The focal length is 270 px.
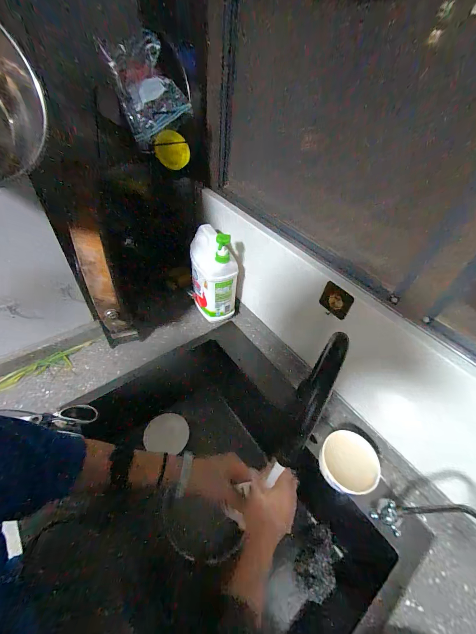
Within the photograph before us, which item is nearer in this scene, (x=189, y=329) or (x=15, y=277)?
(x=15, y=277)

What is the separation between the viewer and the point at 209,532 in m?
0.358

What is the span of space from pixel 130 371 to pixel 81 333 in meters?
0.157

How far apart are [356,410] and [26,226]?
71.2 centimetres

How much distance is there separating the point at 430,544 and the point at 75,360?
2.596 ft

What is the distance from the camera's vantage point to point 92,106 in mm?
468

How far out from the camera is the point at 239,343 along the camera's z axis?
72.2 centimetres

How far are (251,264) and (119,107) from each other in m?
0.401

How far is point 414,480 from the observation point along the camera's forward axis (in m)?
0.507

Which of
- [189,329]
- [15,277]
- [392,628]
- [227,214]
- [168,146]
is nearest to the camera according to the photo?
[392,628]

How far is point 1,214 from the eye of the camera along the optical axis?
425 mm

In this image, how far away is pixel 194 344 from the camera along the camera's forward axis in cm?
70.8

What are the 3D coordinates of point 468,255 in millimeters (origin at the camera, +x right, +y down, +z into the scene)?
(319, -85, 368)

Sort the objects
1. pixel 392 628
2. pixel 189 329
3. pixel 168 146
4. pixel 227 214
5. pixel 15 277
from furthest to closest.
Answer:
1. pixel 189 329
2. pixel 227 214
3. pixel 168 146
4. pixel 15 277
5. pixel 392 628

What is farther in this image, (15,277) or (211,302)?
(211,302)

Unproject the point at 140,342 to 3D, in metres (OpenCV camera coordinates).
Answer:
(-0.253, 0.066, 0.692)

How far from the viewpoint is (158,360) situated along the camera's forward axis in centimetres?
67.0

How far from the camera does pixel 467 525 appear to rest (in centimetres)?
45.7

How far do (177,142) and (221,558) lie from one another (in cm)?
71.5

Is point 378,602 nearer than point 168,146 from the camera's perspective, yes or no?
Yes

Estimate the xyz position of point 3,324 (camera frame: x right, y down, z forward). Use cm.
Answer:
(-47.0, 1.5, 53.4)

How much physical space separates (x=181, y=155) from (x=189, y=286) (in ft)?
1.013

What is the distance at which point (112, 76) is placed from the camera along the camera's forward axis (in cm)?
45.3
